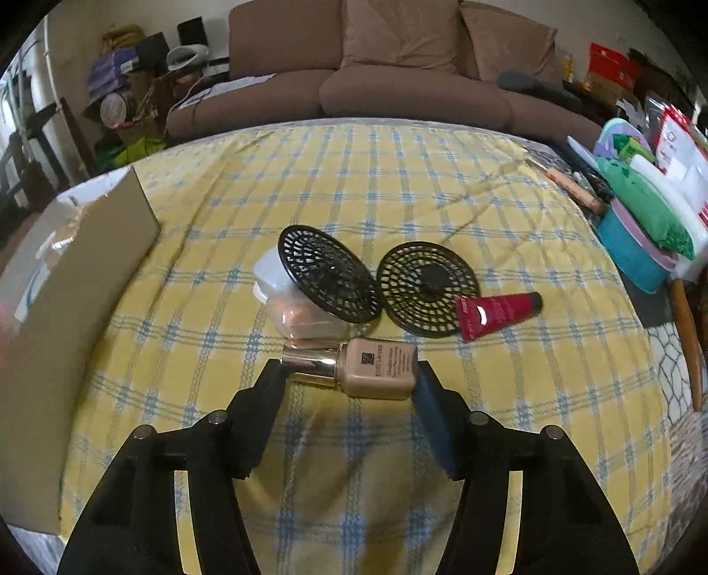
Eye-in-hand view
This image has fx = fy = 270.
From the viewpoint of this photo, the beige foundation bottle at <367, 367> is eleven centimetres away.
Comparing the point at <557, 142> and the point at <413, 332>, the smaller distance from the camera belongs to the point at <413, 332>.
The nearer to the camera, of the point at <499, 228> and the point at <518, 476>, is the point at <518, 476>.
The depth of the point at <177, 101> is seventy-three centimetres.
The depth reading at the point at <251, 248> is nineteen centimetres.
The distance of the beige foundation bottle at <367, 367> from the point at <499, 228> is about sixteen centimetres.
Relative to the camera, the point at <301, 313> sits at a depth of twelve centimetres.
